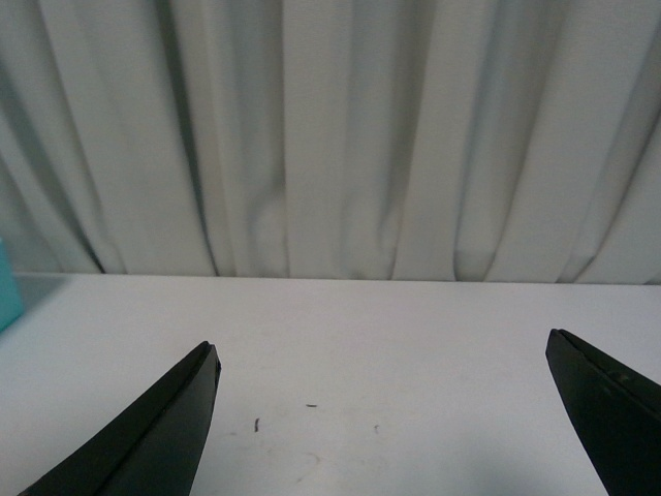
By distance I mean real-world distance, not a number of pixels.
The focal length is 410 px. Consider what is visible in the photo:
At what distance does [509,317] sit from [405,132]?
0.877ft

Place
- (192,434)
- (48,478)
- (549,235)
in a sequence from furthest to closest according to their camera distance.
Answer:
(549,235) → (192,434) → (48,478)

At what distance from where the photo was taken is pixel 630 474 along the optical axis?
0.076 m

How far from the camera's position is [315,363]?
45.9cm

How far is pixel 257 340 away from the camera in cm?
49.1

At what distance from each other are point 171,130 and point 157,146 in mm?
28

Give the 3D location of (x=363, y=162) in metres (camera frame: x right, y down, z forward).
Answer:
(0.037, -0.105, 0.477)

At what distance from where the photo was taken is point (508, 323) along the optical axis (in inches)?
20.15

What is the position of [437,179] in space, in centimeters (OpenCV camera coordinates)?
(12.2, -8.4, 47.0)

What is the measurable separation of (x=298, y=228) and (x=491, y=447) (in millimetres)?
326

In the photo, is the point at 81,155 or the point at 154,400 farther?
the point at 81,155

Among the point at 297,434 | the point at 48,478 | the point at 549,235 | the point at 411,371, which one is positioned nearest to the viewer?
the point at 48,478

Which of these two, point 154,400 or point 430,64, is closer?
point 154,400

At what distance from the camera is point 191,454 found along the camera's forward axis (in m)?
0.085

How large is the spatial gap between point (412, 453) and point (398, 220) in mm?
277

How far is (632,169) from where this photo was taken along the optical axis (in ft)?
1.555

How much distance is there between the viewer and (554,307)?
53.7 centimetres

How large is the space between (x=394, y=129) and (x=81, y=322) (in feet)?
1.491

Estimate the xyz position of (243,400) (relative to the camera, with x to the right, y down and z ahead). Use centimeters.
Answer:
(-8.9, 14.9, 41.4)

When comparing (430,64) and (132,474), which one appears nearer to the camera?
(132,474)

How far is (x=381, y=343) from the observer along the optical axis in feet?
1.586

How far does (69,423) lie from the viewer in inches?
15.57

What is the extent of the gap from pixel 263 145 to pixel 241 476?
0.344 m
